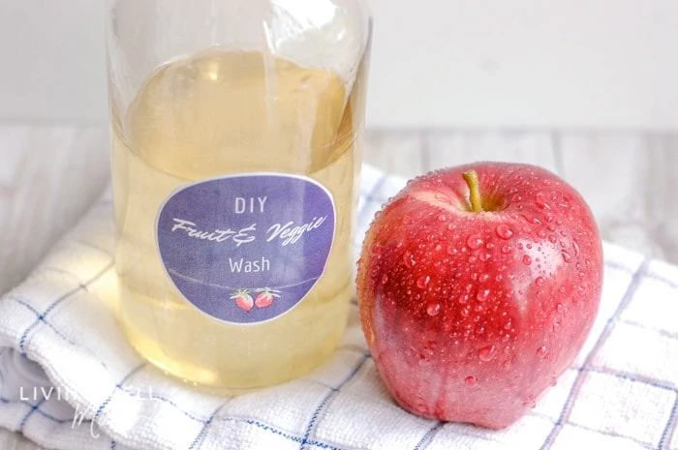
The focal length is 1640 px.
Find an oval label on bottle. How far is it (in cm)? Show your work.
Pixel: (247, 243)
Edge pixels: (162, 256), (334, 227)
Size in the image = sqrt((334 - 162)^2 + (256 - 227)^2) = 174 px
Actual size: about 5.4 cm
Depth = focal length * actual size / size in the image = 1640 * 5.4 / 174 = 50.9 cm
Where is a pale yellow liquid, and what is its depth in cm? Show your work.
Pixel: (213, 144)
Edge pixels: (216, 388), (245, 54)
Size in the image = sqrt((245 - 216)^2 + (388 - 54)^2) = 335 px
Actual size: about 10.8 cm
Depth = focal length * actual size / size in the image = 1640 * 10.8 / 335 = 52.9 cm
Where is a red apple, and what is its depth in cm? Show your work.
Pixel: (479, 290)
Edge pixels: (423, 416), (534, 166)
Size in the image = sqrt((534 - 423)^2 + (416 - 166)^2) = 274 px
Actual size: about 8.3 cm
Depth = focal length * actual size / size in the image = 1640 * 8.3 / 274 = 49.7 cm
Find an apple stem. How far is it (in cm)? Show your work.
Pixel: (474, 191)
Edge pixels: (470, 170), (477, 212)
Size in the image = sqrt((477 - 470)^2 + (212 - 170)^2) = 43 px
Actual size: about 1.3 cm
Depth = focal length * actual size / size in the image = 1640 * 1.3 / 43 = 49.6 cm
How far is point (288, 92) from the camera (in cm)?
52.1
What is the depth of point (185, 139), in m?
0.514
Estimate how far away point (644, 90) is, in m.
0.690
